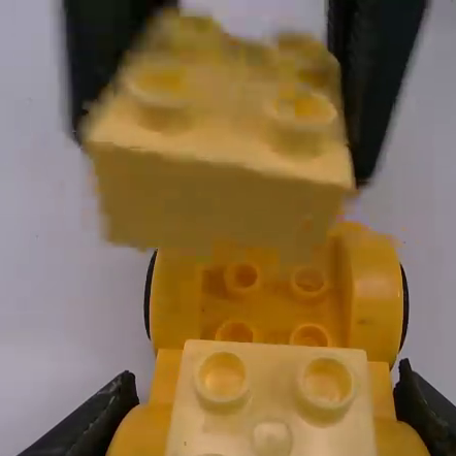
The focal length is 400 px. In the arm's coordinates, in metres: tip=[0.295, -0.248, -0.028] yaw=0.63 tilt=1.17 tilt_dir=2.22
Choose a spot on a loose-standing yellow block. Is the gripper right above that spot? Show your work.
Loose-standing yellow block: pixel (216, 197)
Going straight down, the gripper lands at: (256, 397)
Error right in the picture ~ -0.003 m
Error up in the picture ~ 0.005 m
Picture right, in the arm's axes = (cos(yaw), sin(yaw)) = (cos(0.63), sin(0.63)) = (0.808, 0.589)
Picture up, in the arm's axes = (-sin(yaw), cos(yaw)) = (-0.589, 0.808)
Move = error right * picture right + error up * picture up = -0.003 * (0.808, 0.589) + 0.005 * (-0.589, 0.808) = (-0.005, 0.002) m
New position = tip + move = (0.295, -0.248) + (-0.005, 0.002) = (0.290, -0.246) m
Distance to move = sqrt((-0.005)**2 + 0.002**2) = 0.005 m
Lined up (within 0.02 m)? 0.005 < 0.02, so yes
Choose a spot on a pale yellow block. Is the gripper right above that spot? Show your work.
Pale yellow block: pixel (271, 441)
Going straight down, the gripper lands at: (256, 397)
Error right in the picture ~ 0.004 m
Error up in the picture ~ -0.019 m
Picture right, in the arm's axes = (cos(yaw), sin(yaw)) = (cos(0.63), sin(0.63)) = (0.808, 0.589)
Picture up, in the arm's axes = (-sin(yaw), cos(yaw)) = (-0.589, 0.808)
Move = error right * picture right + error up * picture up = 0.004 * (0.808, 0.589) + (-0.019) * (-0.589, 0.808) = (0.014, -0.013) m
New position = tip + move = (0.295, -0.248) + (0.014, -0.013) = (0.309, -0.261) m
Distance to move = sqrt(0.014**2 + (-0.013)**2) = 0.019 m
Lined up (within 0.02 m)? 0.019 < 0.02, so yes
